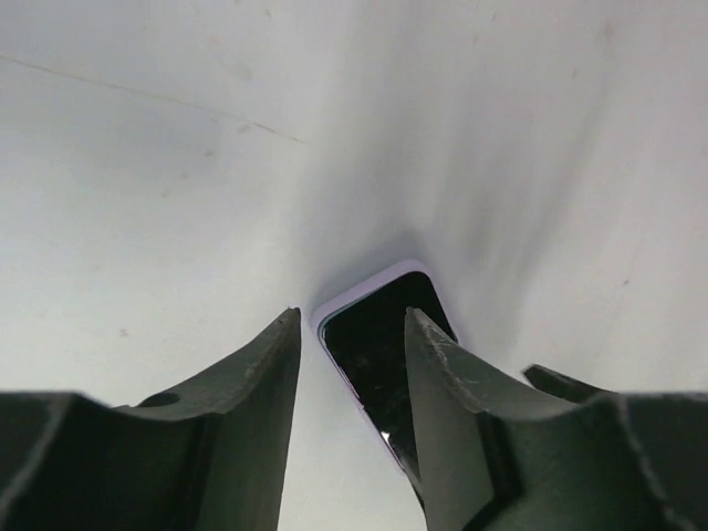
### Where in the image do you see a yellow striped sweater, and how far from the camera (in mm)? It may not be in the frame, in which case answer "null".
null

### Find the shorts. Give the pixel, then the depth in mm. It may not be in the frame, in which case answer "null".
null

